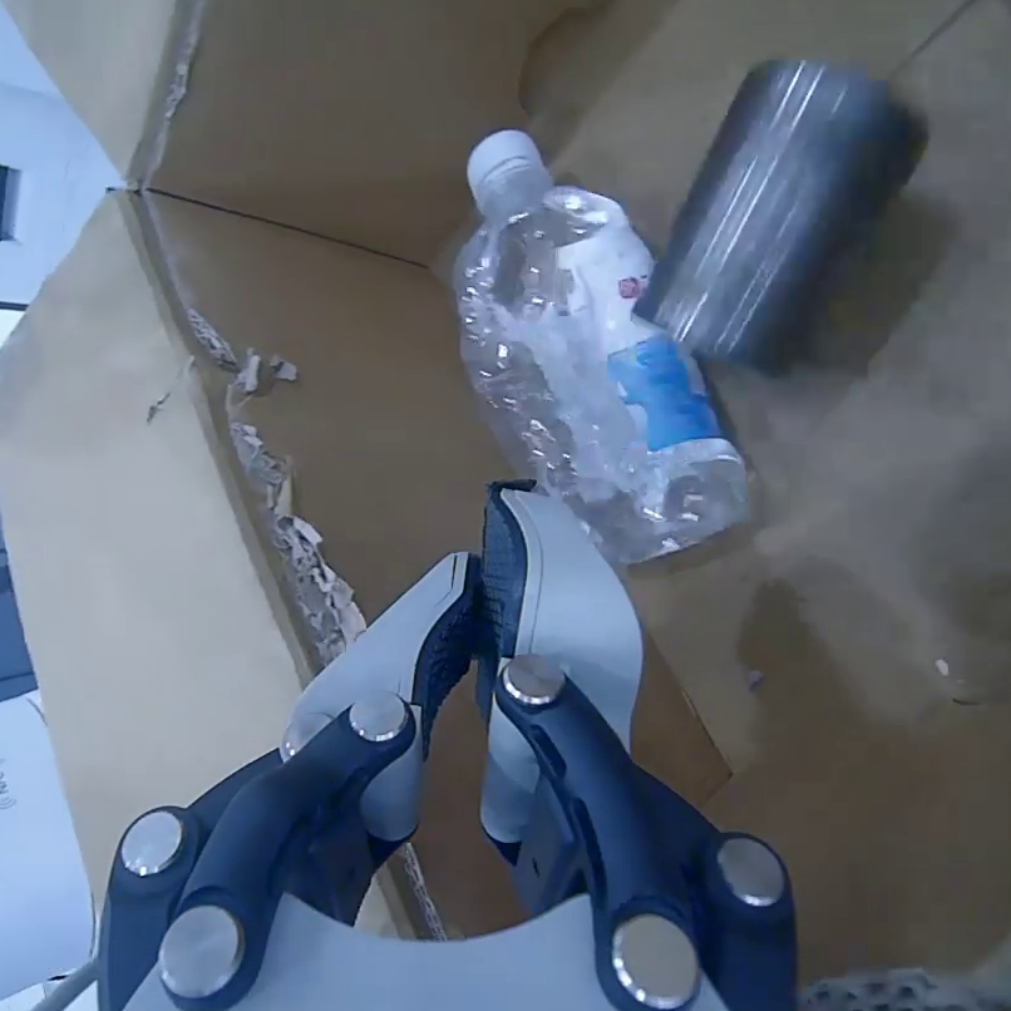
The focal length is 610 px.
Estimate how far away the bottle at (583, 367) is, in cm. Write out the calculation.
Physical size ≈ 18.8 cm
Edge pixels: (483, 141), (666, 553)
Size in the image = √((666 - 483)² + (553 - 141)²) = 451 px
Distance from the camera = focal length × physical size / size in the image = 610 × 18.8 / 451 = 25.4 cm
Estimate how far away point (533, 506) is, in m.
0.118
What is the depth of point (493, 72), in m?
0.255
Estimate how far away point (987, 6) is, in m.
0.158
